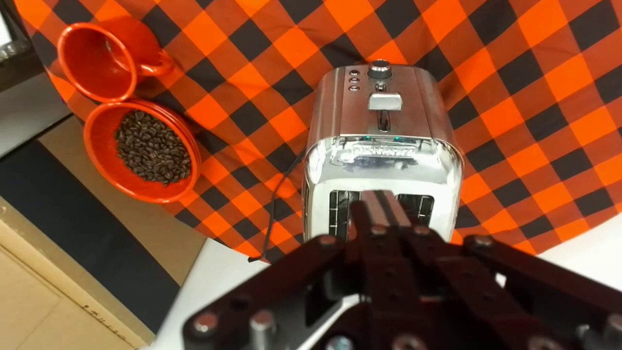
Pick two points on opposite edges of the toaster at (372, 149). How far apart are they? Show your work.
Actual size: about 14.5 cm
Opposite edges: (307, 150), (458, 149)
Size in pixels = sqrt((458 - 307)^2 + (150 - 149)^2) = 151 px
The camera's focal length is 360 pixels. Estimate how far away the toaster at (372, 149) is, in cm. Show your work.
Depth = focal length * actual size / size in pixels = 360 * 14.5 / 151 = 34.6 cm
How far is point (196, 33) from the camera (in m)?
0.47
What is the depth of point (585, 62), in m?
0.43
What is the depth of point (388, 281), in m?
0.10
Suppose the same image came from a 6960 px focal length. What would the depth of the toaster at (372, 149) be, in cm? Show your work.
Depth = focal length * actual size / size in pixels = 6960 * 14.5 / 151 = 668.3 cm
